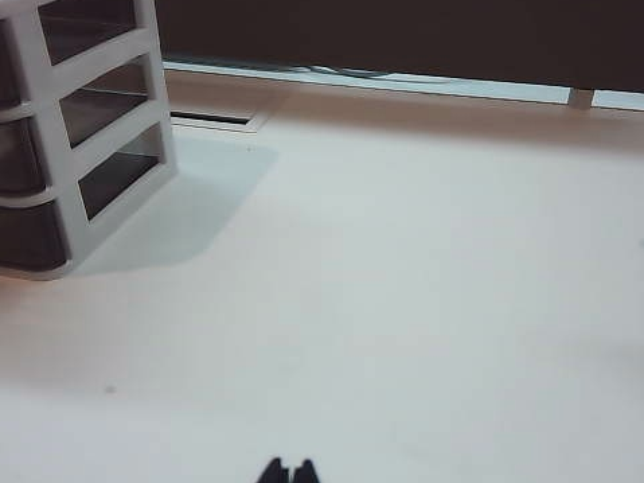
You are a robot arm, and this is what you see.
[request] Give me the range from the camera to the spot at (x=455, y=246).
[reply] approx. 40.6 centimetres
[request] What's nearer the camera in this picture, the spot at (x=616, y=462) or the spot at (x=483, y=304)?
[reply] the spot at (x=616, y=462)
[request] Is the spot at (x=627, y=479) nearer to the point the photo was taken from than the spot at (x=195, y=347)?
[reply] yep
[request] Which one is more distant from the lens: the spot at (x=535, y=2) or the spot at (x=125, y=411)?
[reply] the spot at (x=535, y=2)
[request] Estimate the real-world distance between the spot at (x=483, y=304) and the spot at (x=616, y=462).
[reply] approx. 11.4 centimetres
